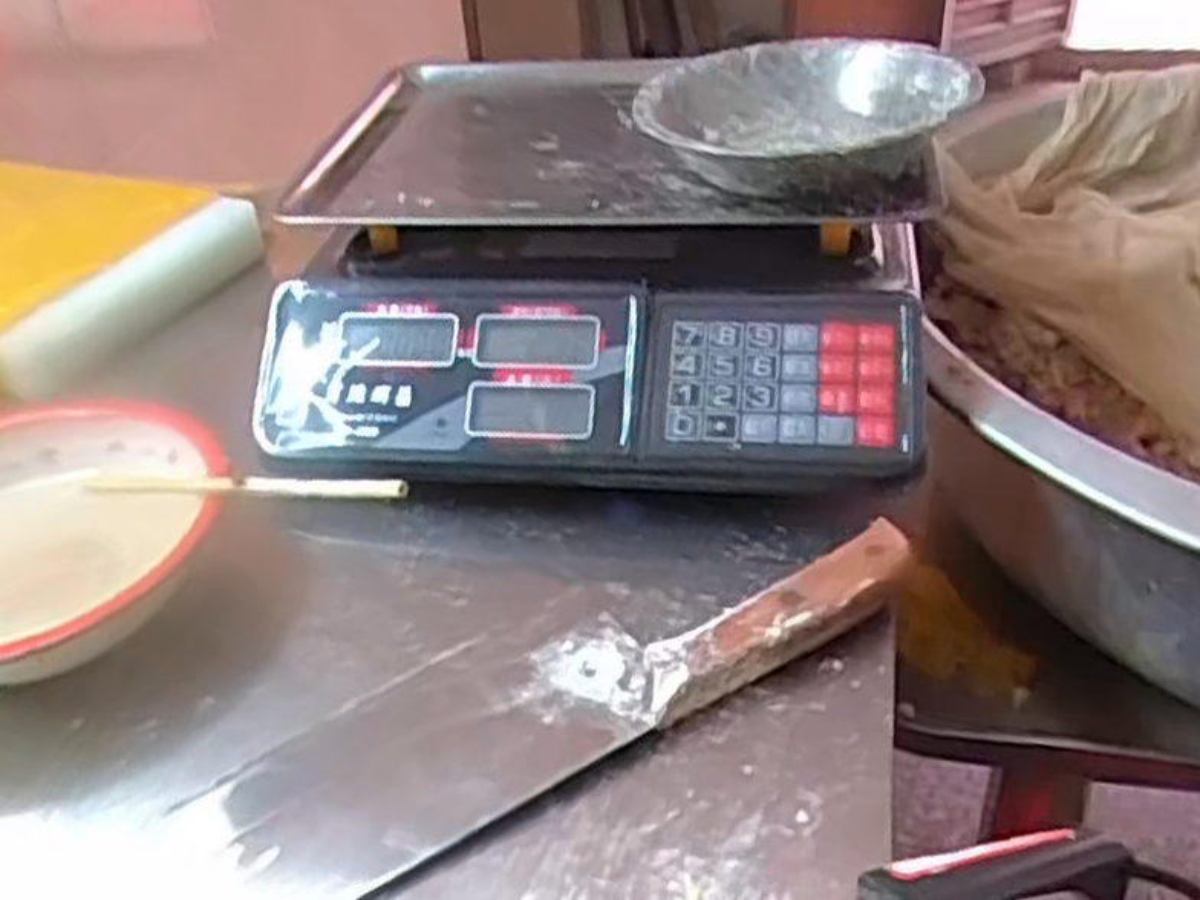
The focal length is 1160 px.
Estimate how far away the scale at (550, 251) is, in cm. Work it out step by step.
Opposite edges: (269, 260), (918, 286)
True size ≈ 35.5 cm
Size in pixels = √((918 − 269)² + (286 − 260)²) = 650 px
Distance from the camera = focal length × true size / size in pixels = 1160 × 35.5 / 650 = 63.4 cm
